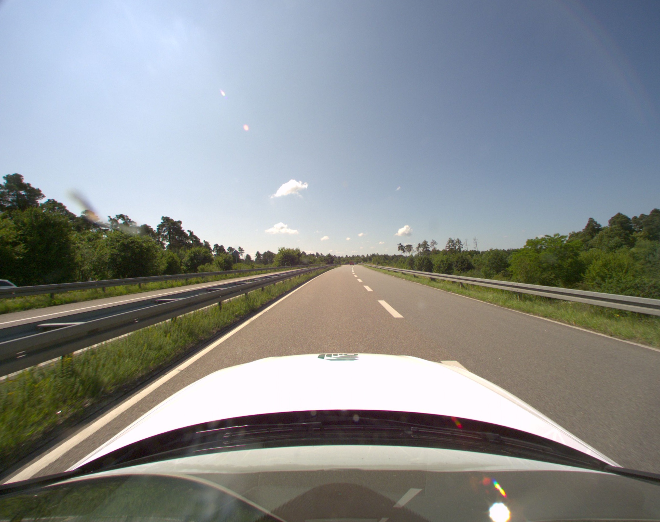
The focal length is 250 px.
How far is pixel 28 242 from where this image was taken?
888 inches

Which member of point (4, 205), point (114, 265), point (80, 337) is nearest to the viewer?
point (80, 337)

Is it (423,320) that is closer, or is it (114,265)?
(423,320)

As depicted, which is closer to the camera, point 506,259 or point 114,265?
point 114,265

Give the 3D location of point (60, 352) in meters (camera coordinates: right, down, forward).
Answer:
(-2.93, 0.98, 2.64)

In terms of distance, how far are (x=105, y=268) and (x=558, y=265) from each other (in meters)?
68.1

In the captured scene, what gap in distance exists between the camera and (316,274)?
27709mm

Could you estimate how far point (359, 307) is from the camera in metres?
8.25

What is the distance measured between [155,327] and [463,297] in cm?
1040

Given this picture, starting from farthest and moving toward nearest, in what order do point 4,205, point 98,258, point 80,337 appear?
point 4,205
point 98,258
point 80,337

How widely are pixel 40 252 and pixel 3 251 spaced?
3684mm

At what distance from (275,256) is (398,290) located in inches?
2055

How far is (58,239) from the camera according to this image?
79.8ft

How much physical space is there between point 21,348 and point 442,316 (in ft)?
24.7

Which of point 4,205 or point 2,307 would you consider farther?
point 4,205

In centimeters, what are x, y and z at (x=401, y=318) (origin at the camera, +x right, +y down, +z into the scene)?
(180, 156, 661)

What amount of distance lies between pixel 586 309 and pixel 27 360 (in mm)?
9785

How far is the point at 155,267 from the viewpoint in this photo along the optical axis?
138 ft

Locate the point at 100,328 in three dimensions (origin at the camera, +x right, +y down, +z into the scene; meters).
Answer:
(-3.00, 0.87, 3.16)

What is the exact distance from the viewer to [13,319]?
669cm

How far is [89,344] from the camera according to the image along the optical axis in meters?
2.97

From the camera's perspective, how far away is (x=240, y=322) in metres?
6.39

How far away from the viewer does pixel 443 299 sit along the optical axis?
9.84 metres
